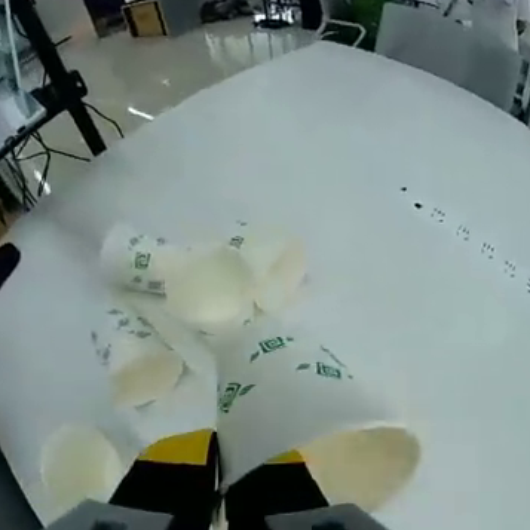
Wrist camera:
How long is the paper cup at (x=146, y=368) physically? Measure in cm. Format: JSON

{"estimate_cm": 9.3}

